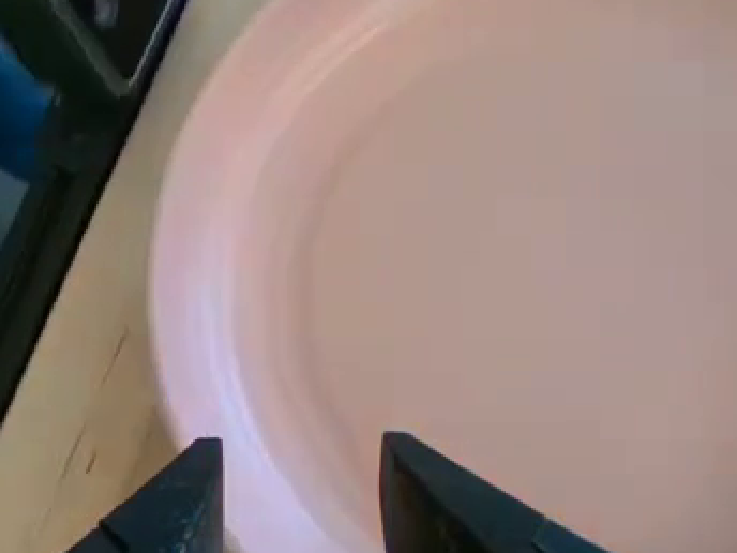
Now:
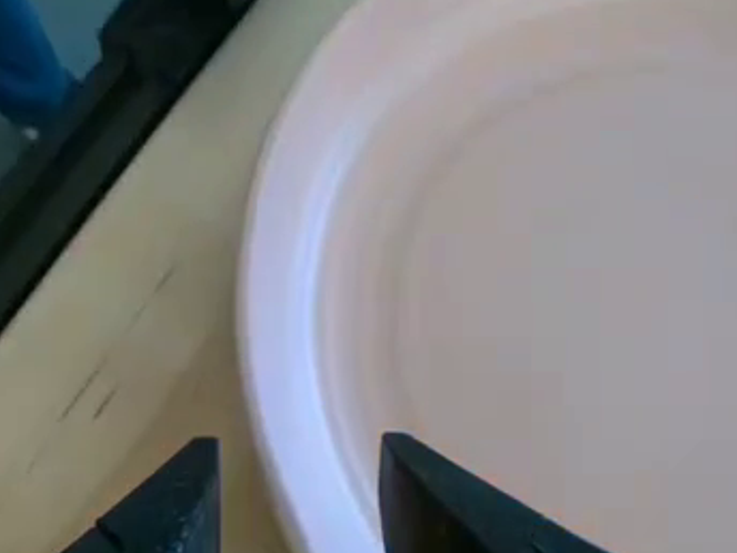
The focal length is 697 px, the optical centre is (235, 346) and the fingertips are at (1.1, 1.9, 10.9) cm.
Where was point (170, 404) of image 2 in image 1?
[142, 450]
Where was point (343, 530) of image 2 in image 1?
[304, 550]
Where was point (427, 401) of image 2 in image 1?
[358, 420]
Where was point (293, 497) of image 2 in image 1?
[235, 528]
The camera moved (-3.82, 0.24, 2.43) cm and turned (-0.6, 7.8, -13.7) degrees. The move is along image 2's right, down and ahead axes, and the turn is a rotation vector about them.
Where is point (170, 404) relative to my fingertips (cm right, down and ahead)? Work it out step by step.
In image 1: (142, 450)
Lens distortion: small
Without the rotation = (142, 450) rotated by (0.6, -7.8, 13.7) degrees = (22, 408)
Shift in x = 22 − 170 = -148 px
Pixels from centre = 22 − 235 = -213 px
Depth = (focal length × move right − pixels from centre × move ahead) ÷ shift = (697 × (-3.82) − (-213) × 2.43) ÷ (-148) = (-2662.54 − (-517.59)) ÷ (-148) = -2144.95 ÷ (-148) = 14.5 cm
Right of the camera = (x − centre x) × depth ÷ focal length = (170 − 235) × 14.5 ÷ 697 = -1.4 cm
Down from the camera = (y − centre y) × depth ÷ focal length = (404 − 346) × 14.5 ÷ 697 = 1.2 cm
Offset = (right, down, depth) − fingertips = (-1.4, 1.2, 14.5) − (1.1, 1.9, 10.9) = (-2.5, -0.7, 3.6) cm
Between the fingers? no
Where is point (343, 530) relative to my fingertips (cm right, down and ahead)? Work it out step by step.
In image 1: (304, 550)
Lens distortion: small
Without the rotation = (304, 550) rotated by (0.6, -7.8, 13.7) degrees = (160, 541)
Shift in x = 160 − 343 = -183 px
Pixels from centre = 160 − 235 = -75 px
Depth = (focal length × move right − pixels from centre × move ahead) ÷ shift = (697 × (-3.82) − (-75) × 2.43) ÷ (-183) = (-2662.54 − (-182.25)) ÷ (-183) = -2480.29 ÷ (-183) = 13.6 cm
Right of the camera = (x − centre x) × depth ÷ focal length = (343 − 235) × 13.6 ÷ 697 = 2.1 cm
Down from the camera = (y − centre y) × depth ÷ focal length = (530 − 346) × 13.6 ÷ 697 = 3.6 cm
Offset = (right, down, depth) − fingertips = (2.1, 3.6, 13.6) − (1.1, 1.9, 10.9) = (1.0, 1.7, 2.7) cm
Between the fingers? no
